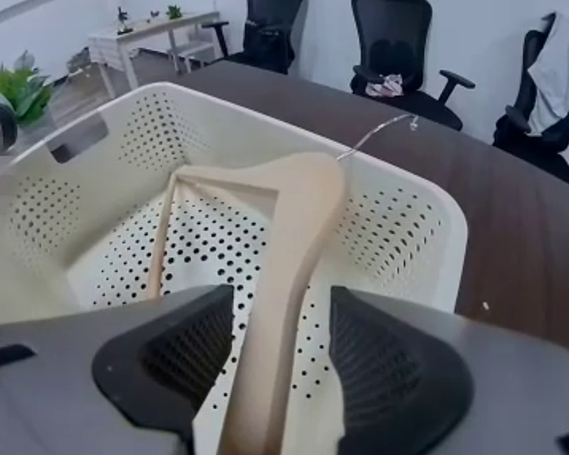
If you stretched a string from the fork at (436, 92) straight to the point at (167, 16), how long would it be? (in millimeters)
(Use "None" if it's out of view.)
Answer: None
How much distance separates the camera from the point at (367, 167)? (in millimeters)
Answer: 166 mm
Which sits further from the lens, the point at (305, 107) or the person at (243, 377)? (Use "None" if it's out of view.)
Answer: None
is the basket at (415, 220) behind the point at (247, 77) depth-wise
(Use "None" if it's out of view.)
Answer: no
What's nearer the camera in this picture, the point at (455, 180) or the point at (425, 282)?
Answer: the point at (425, 282)
